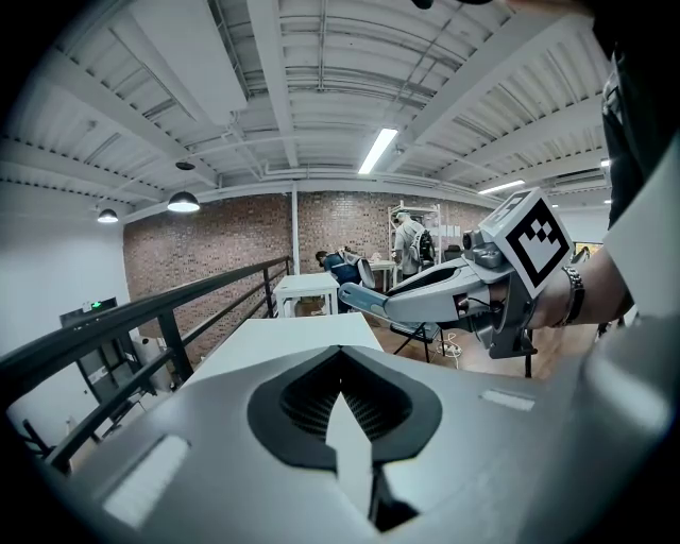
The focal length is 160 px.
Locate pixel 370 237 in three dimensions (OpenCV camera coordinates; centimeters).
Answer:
(66.9, -74.5, 350.7)

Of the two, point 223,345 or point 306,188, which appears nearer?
point 223,345

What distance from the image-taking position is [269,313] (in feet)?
5.95

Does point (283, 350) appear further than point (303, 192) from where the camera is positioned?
No

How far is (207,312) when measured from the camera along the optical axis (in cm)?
295.1

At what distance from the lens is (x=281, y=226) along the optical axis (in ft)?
10.31

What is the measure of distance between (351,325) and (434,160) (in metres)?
3.92

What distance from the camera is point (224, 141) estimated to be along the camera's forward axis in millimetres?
1479

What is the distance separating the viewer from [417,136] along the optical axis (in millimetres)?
1729

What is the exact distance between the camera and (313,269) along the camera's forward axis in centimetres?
335.5

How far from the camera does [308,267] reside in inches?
131.10

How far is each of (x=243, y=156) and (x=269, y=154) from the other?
1.818ft

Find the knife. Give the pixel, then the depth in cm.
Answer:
(361, 302), 18.9 cm

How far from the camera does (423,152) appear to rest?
8.255 feet

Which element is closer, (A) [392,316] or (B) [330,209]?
(A) [392,316]

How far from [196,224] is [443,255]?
594.4 cm

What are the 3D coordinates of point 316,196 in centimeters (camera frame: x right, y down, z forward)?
(-50.9, -158.5, 320.7)

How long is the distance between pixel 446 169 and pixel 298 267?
411.7 cm
